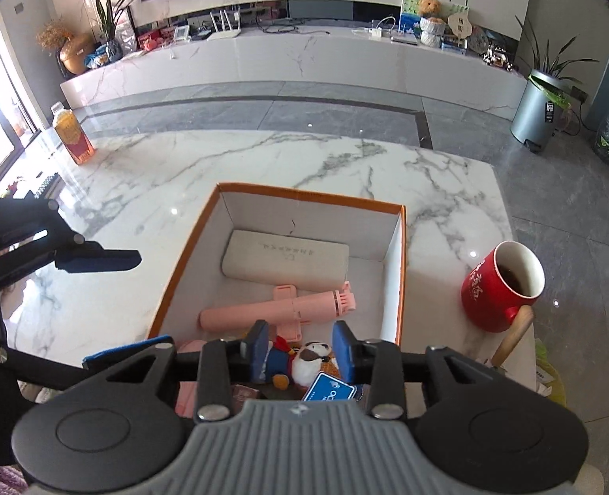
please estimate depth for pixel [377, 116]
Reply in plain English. As far as I can tell, pixel [377, 116] is 1322 millimeters from the camera.
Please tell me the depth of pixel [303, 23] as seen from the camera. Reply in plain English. The z-distance from the camera to pixel [303, 23] is 1476 millimeters.
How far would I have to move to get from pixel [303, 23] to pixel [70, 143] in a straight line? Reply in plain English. Between pixel [303, 23] and pixel [70, 143], the distance is 1598 millimeters.
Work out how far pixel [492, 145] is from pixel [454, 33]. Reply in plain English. In the real scene, pixel [492, 145] and pixel [454, 33] are separated by 689 millimeters, point to point.
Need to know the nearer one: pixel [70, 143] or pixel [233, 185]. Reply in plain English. Depth-wise, of pixel [70, 143] and pixel [233, 185], the nearer is pixel [233, 185].
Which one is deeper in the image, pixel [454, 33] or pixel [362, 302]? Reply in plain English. Between pixel [454, 33] and pixel [362, 302], the one that lies farther from the camera is pixel [454, 33].
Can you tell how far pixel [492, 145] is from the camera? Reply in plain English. Relative to the camera, pixel [492, 145] sits at a depth of 1220 millimeters.
